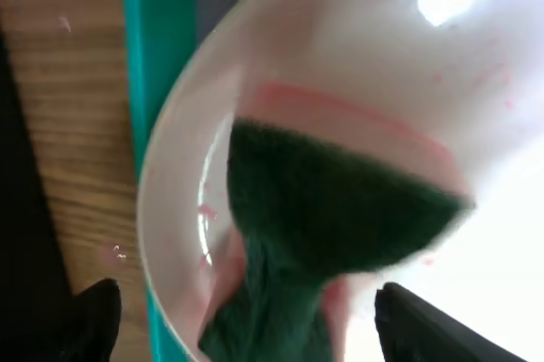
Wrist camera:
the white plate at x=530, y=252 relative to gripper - 89 mm to the right, 8 mm up and 11 mm forward.
